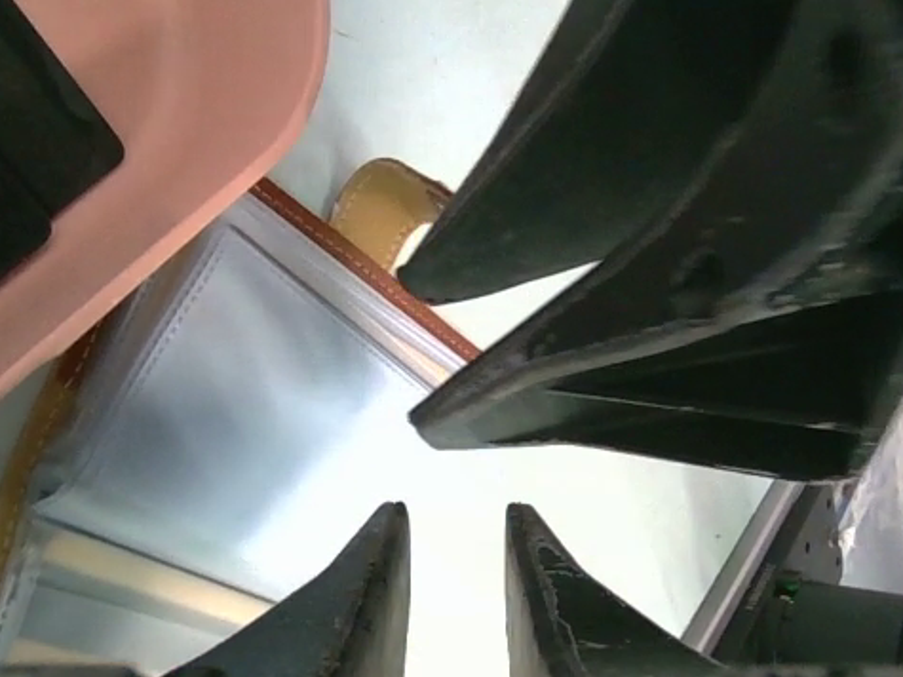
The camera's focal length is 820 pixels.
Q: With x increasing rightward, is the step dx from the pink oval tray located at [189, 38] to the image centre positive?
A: Yes
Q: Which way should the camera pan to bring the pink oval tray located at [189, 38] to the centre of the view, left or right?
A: Left
